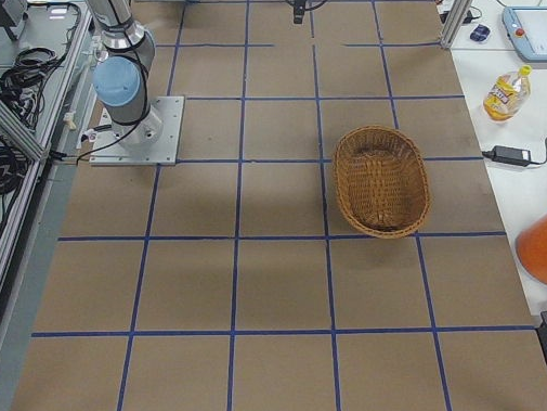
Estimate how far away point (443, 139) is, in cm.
121.4
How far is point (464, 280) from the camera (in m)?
1.00
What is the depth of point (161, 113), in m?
1.25
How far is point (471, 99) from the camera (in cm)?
139.4
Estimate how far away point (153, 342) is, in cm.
93.6
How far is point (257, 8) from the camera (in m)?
1.52
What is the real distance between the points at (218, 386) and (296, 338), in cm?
20.3
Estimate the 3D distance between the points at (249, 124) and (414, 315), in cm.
71.6
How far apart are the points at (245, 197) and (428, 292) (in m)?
0.54
